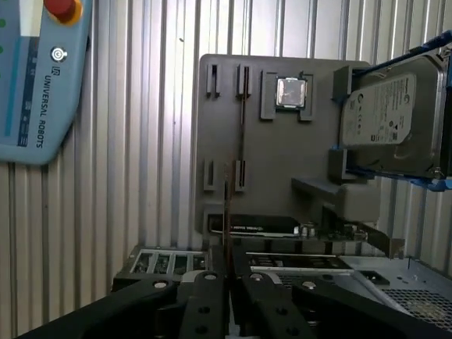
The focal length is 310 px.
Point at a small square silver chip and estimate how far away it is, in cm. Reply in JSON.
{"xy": [291, 92], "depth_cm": 35.4}
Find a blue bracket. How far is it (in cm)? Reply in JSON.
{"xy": [438, 41], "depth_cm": 23.0}
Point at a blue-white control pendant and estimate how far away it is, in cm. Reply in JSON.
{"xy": [8, 66], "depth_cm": 33.2}
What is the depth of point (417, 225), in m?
0.392
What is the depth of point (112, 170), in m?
0.374
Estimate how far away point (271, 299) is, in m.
0.099
